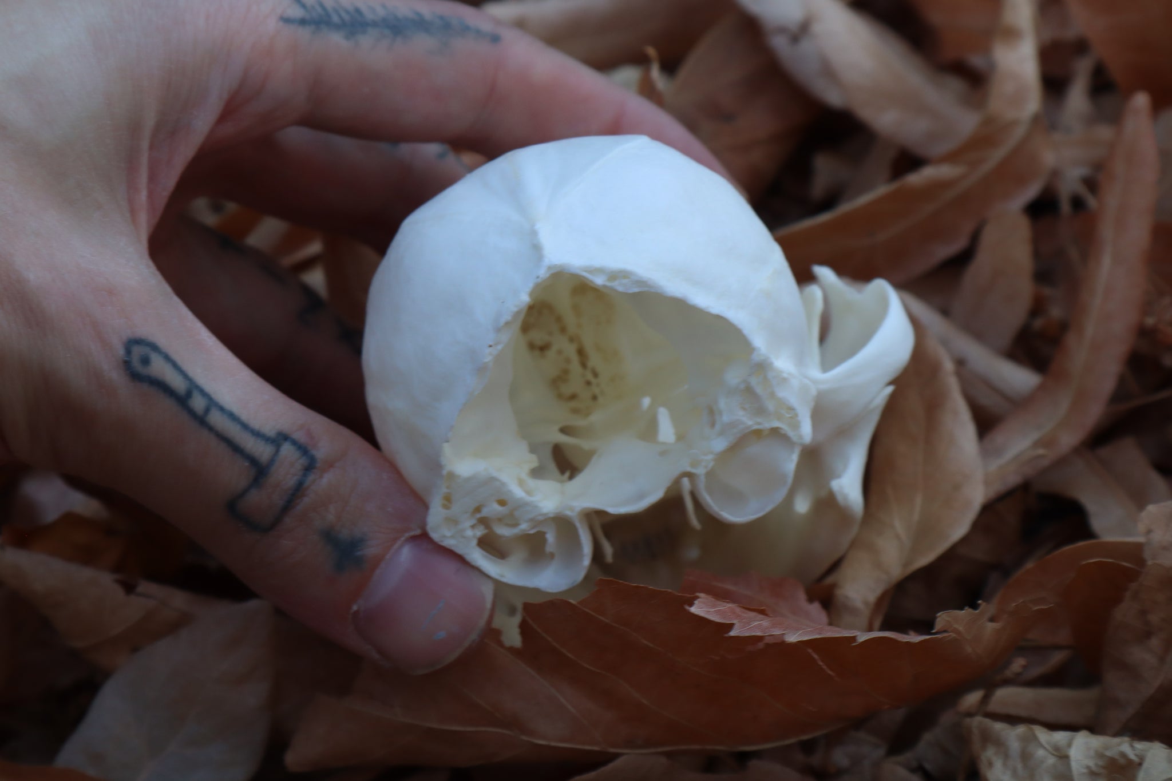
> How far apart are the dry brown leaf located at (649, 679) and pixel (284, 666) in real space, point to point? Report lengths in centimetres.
approx. 6.2 cm
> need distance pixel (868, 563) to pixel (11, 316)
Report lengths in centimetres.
approx. 12.8 cm
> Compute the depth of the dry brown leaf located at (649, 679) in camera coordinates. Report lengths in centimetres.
approx. 21.3 cm
